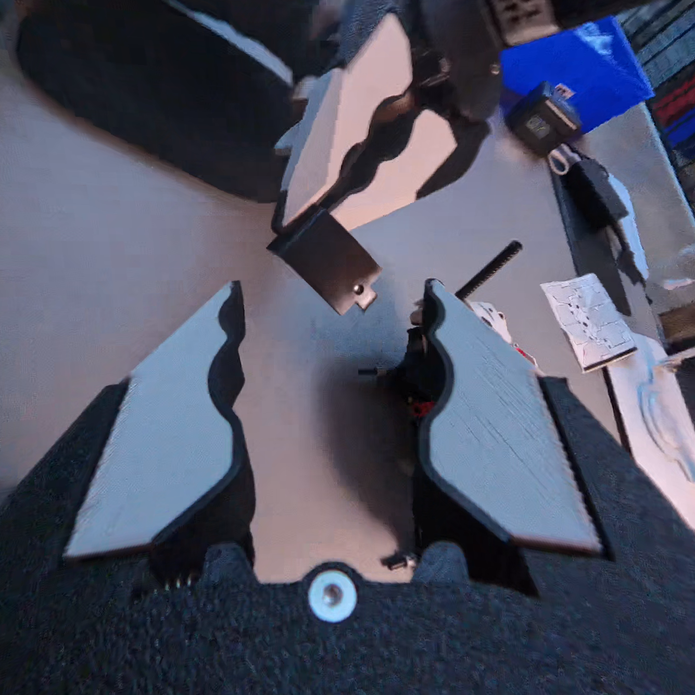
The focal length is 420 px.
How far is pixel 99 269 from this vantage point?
0.220 metres

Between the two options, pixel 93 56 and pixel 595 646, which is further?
pixel 93 56

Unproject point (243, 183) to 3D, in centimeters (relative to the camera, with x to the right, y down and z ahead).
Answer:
(-7.2, -11.3, 27.7)

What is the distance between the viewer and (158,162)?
260 mm

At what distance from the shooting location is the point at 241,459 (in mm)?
75

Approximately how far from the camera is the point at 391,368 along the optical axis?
0.970 feet

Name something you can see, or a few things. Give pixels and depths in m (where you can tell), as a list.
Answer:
- instruction sheet (586, 327): 0.483 m
- truck (492, 319)
- panel (324, 268): 0.152 m

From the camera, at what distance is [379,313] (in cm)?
32.2

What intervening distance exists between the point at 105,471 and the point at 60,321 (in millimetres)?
169

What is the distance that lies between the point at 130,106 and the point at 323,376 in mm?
203

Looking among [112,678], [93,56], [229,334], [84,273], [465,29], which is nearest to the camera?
[112,678]

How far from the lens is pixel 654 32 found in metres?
4.287

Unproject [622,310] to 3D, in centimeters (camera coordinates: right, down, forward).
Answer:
(36.1, -5.2, 56.2)

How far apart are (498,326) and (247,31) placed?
0.251 meters

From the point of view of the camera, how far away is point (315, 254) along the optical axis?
0.151 m

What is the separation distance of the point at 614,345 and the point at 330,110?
47.0cm

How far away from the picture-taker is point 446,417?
8.4cm

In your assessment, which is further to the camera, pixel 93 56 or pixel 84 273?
pixel 93 56
